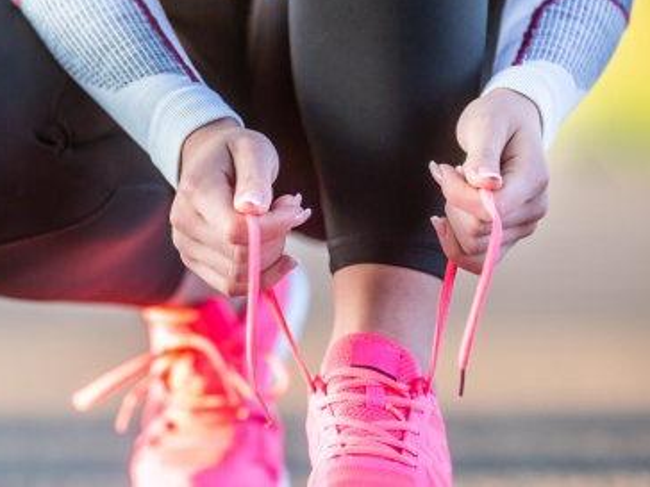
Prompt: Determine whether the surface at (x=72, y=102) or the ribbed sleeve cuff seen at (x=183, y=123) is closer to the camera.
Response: the ribbed sleeve cuff seen at (x=183, y=123)

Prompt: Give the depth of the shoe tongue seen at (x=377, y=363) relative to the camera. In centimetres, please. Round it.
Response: approx. 69 cm

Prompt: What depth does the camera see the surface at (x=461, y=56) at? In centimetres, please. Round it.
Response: approx. 70 cm

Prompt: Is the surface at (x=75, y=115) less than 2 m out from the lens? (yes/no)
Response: yes

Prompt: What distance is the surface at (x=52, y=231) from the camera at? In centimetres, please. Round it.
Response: approx. 80 cm

